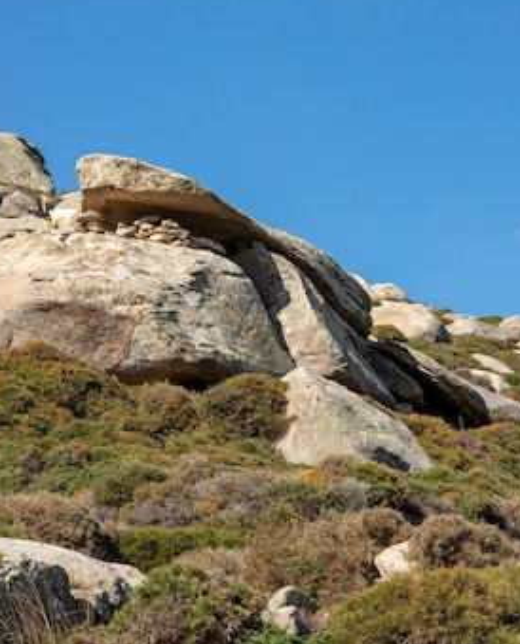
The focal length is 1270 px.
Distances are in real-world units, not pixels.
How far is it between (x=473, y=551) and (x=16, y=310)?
16958 millimetres

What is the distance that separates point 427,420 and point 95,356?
352 inches

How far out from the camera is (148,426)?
25793mm

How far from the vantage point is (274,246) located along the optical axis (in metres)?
35.2

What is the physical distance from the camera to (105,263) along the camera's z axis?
30.4 meters

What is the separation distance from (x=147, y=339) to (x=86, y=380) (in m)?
2.18

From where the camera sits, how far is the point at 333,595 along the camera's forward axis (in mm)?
14105

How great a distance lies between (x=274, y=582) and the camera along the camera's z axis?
1411 cm

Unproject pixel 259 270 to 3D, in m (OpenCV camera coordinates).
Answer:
(-0.02, -1.37, 33.89)

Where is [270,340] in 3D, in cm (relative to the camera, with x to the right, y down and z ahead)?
(26, 46, 3096)

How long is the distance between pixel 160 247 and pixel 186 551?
17344 millimetres

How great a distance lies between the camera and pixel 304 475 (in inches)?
836

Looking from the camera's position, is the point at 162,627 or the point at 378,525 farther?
the point at 378,525

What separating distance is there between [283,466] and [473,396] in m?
14.0

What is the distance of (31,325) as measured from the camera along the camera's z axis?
29239 mm

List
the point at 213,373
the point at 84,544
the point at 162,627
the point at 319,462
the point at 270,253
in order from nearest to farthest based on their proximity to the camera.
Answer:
the point at 162,627
the point at 84,544
the point at 319,462
the point at 213,373
the point at 270,253

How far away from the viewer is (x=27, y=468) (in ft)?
69.3

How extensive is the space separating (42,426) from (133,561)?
9532 millimetres

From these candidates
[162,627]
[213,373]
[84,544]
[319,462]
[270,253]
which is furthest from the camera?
[270,253]

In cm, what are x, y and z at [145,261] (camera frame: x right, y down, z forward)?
(-278, -147, 3087)

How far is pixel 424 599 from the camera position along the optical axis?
1247 cm

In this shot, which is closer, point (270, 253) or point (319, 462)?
point (319, 462)

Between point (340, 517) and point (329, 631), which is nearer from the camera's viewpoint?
point (329, 631)
